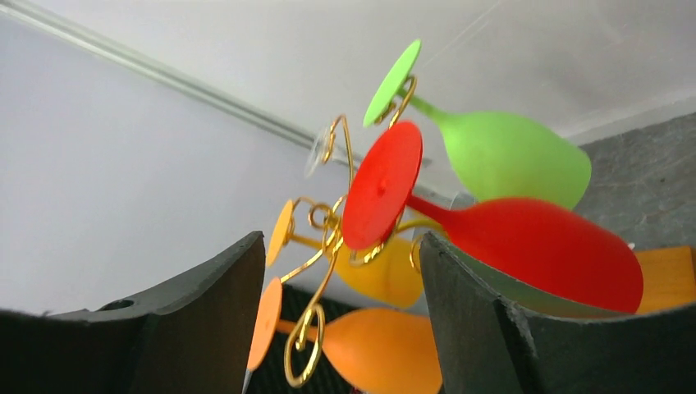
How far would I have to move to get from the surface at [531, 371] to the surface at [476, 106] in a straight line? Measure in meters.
approximately 0.54 m

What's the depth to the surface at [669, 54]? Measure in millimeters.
approximately 366 mm

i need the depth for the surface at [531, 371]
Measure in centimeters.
approximately 6 cm

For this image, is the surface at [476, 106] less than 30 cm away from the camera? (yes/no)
no

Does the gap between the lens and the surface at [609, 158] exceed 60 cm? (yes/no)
no

